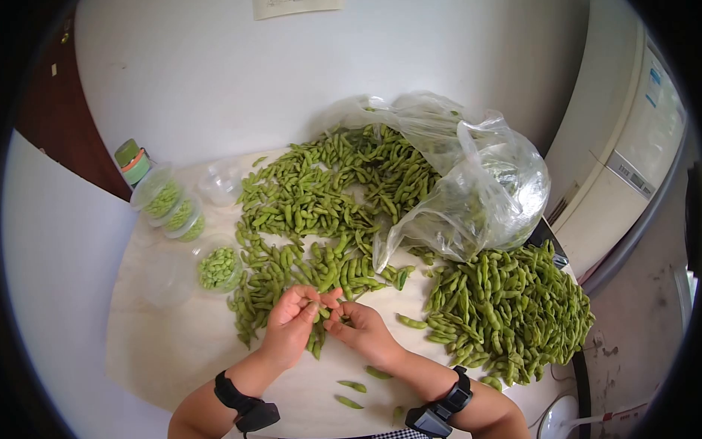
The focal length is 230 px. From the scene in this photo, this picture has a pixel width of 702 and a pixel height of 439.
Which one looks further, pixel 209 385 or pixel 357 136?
pixel 357 136

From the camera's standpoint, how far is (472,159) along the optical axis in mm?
293

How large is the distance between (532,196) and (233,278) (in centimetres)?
52.6

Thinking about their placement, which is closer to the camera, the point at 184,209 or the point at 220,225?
the point at 184,209

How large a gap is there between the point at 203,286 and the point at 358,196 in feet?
1.203

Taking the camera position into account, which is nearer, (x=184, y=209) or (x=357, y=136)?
(x=184, y=209)

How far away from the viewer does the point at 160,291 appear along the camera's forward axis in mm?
299

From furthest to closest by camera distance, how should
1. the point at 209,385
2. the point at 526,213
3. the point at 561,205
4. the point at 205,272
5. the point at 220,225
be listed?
1. the point at 561,205
2. the point at 220,225
3. the point at 205,272
4. the point at 526,213
5. the point at 209,385

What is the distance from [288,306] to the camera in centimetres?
26.9

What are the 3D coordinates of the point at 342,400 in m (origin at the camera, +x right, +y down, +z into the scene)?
(-0.012, 0.262, 0.258)

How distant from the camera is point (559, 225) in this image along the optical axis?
1.772 feet

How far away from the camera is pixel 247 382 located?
219 millimetres

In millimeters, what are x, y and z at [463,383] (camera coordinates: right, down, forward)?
(149, 218, 221)

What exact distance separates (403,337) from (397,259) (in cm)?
14.4

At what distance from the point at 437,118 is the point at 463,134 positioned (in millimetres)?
164

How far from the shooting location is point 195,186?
0.474 meters

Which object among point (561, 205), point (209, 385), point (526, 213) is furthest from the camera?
point (561, 205)

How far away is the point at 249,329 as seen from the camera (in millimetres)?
323

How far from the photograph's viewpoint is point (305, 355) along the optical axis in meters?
0.305

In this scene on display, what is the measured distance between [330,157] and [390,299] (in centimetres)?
37.6

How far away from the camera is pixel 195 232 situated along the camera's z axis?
0.422m

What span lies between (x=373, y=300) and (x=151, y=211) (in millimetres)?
432

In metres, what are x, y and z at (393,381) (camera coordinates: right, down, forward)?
(0.062, 0.242, 0.277)
